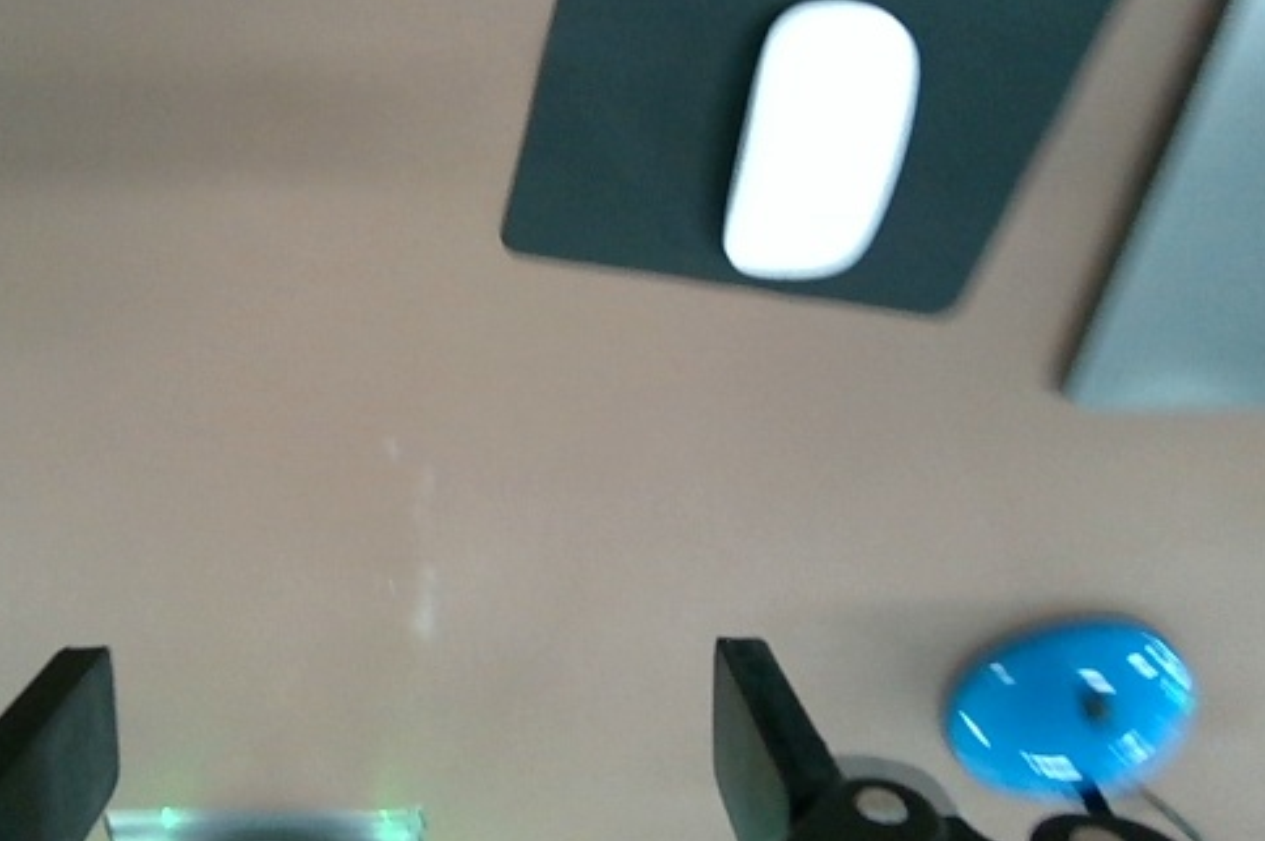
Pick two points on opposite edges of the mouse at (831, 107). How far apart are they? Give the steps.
Physical size ≈ 11.1 cm
Edge pixels: (796, 278), (853, 2)
Apparent size = √((853 - 796)² + (278 - 2)²) = 282 px
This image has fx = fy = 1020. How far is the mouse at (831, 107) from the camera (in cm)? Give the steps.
Depth = focal length · physical size / apparent size = 1020 · 11.1 / 282 = 40.1 cm
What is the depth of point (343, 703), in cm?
56.8
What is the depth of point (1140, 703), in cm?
56.9
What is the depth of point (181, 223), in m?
0.403
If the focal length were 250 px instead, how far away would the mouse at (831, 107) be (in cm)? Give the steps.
Depth = focal length · physical size / apparent size = 250 · 11.1 / 282 = 9.8 cm
